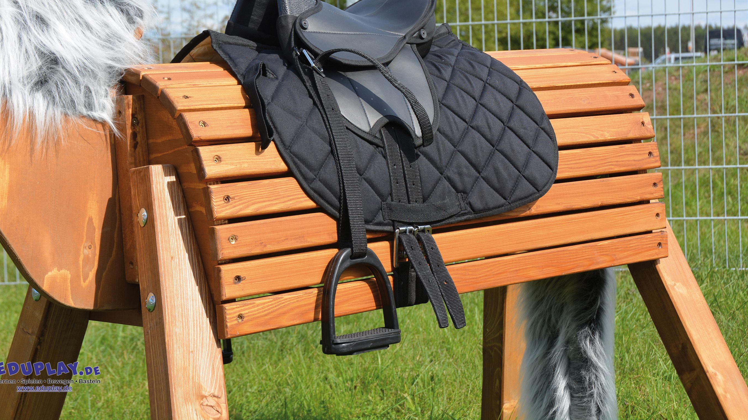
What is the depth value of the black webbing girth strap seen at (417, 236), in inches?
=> 54.2
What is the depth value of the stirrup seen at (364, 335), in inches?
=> 51.7
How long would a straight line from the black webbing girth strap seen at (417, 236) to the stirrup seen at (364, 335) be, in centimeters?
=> 16.0
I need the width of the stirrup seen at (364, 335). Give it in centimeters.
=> 9.9
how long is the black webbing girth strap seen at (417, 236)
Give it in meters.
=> 0.293
